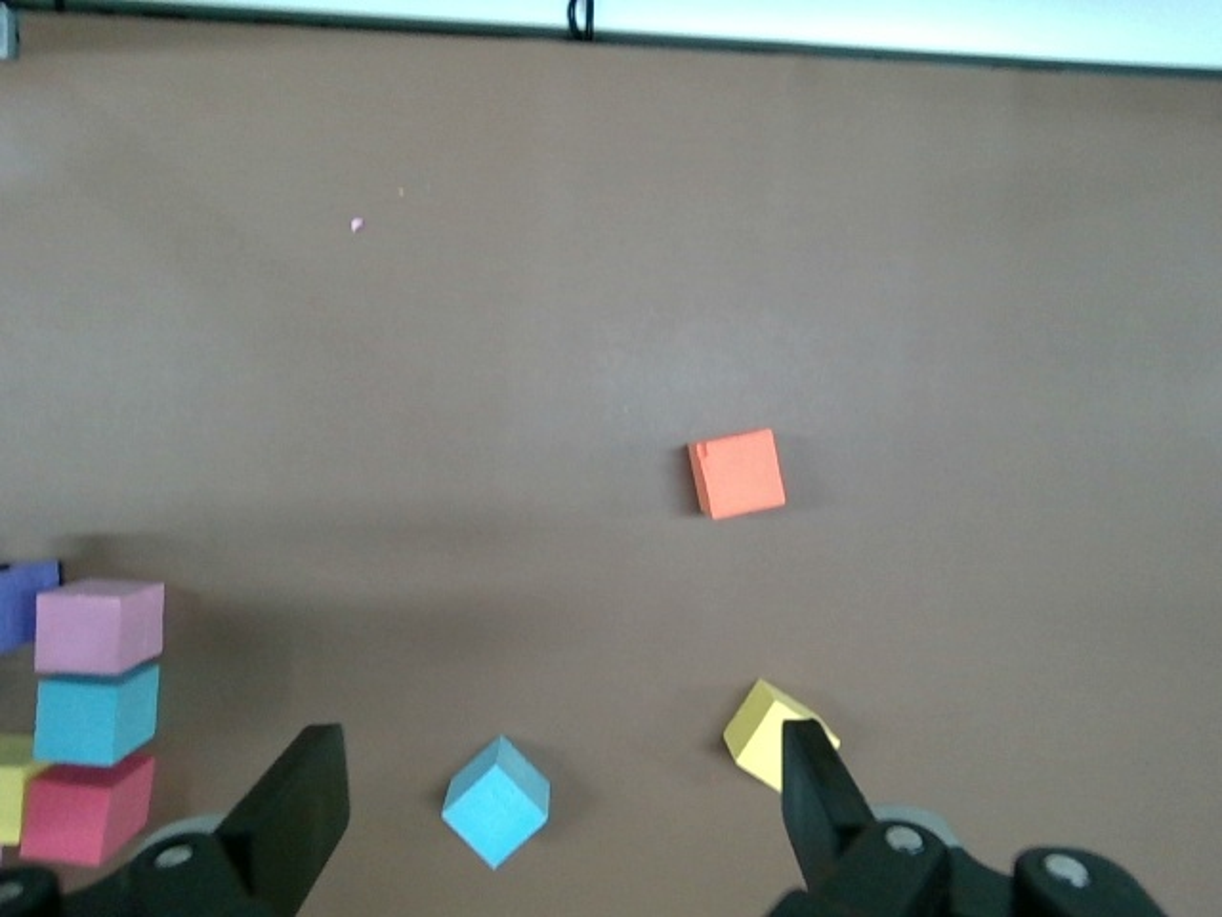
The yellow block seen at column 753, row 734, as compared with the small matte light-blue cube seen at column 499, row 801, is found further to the right in the image.
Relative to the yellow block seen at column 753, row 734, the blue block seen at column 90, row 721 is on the left in the image.
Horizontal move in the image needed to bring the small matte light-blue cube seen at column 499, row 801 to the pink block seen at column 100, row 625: left.
